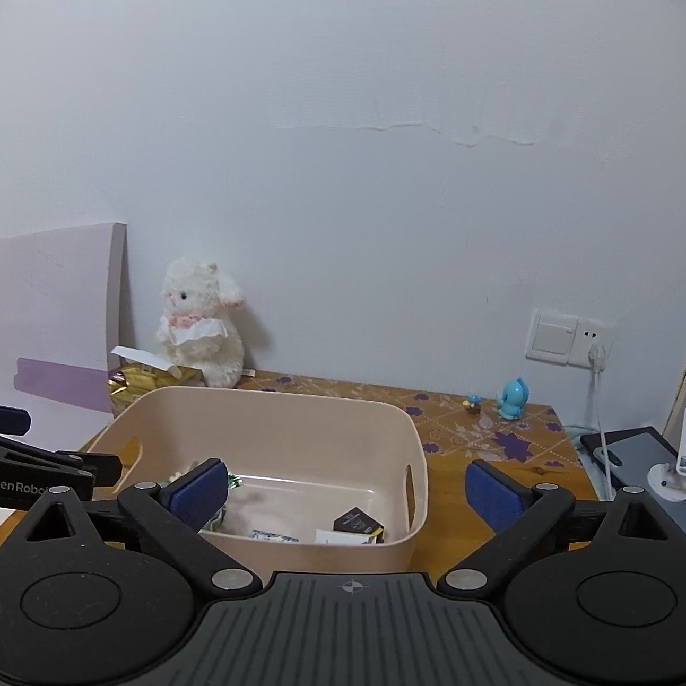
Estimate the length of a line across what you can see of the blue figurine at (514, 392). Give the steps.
True size ≈ 7.2 cm
Edges: (504, 418), (521, 377)
Size in the image = √((521 - 504)² + (418 - 377)²) = 44 px
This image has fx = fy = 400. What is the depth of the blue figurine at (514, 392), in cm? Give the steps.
Distance = focal length × true size / size in the image = 400 × 7.2 / 44 = 65.5 cm
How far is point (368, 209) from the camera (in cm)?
59.2
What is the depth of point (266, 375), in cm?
71.0
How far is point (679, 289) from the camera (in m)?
0.546
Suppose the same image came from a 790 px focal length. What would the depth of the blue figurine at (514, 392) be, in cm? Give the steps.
Distance = focal length × true size / size in the image = 790 × 7.2 / 44 = 129.3 cm
